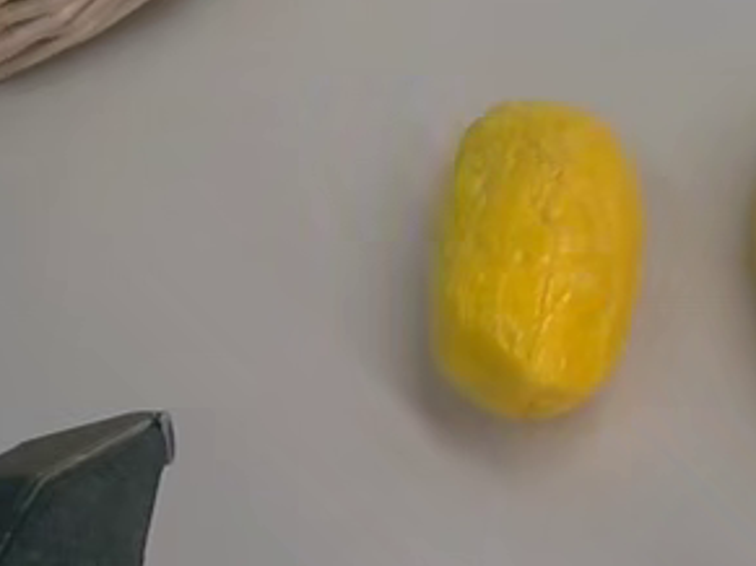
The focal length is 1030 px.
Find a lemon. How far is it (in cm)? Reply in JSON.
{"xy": [544, 209], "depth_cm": 21.3}
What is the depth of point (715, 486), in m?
0.23
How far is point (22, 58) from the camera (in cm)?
27.2
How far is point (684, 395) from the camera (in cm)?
23.8
